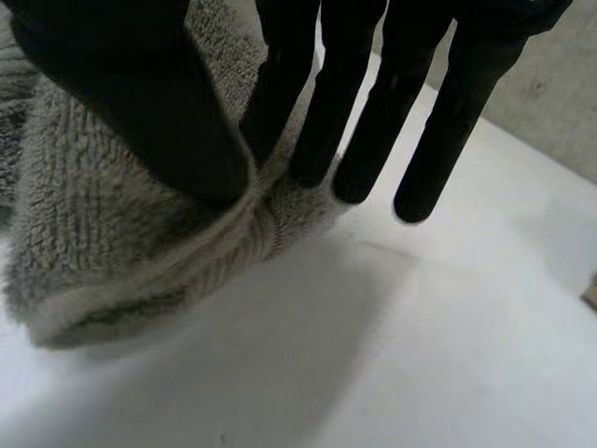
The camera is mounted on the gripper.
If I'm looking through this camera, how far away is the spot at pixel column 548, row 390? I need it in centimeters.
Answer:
17.4 centimeters
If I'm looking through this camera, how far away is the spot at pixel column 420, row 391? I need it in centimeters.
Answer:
14.7 centimeters
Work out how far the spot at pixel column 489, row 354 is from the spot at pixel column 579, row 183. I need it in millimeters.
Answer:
474 millimeters
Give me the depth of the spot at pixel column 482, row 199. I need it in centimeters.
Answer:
32.3 centimeters
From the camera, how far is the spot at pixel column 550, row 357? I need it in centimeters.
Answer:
19.2 centimeters
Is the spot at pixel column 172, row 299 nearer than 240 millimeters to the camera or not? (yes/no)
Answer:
yes
